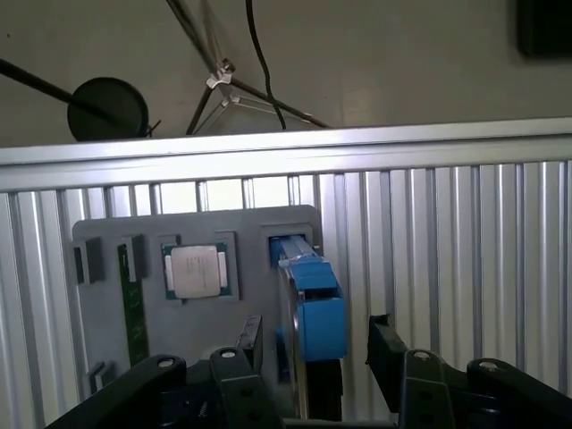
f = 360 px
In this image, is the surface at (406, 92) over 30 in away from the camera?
yes
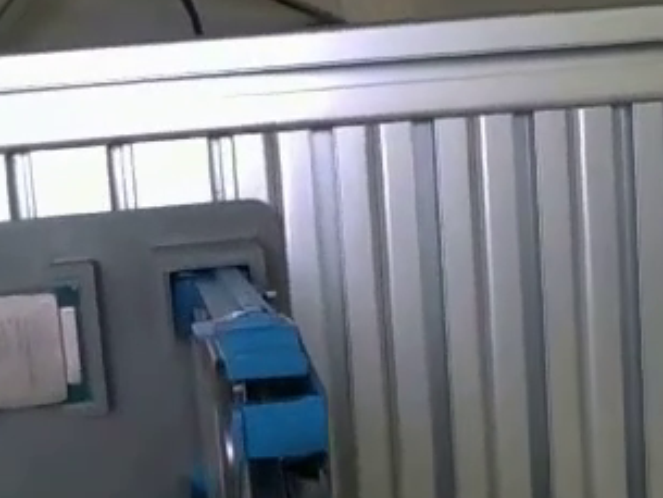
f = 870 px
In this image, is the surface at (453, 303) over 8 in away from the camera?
yes
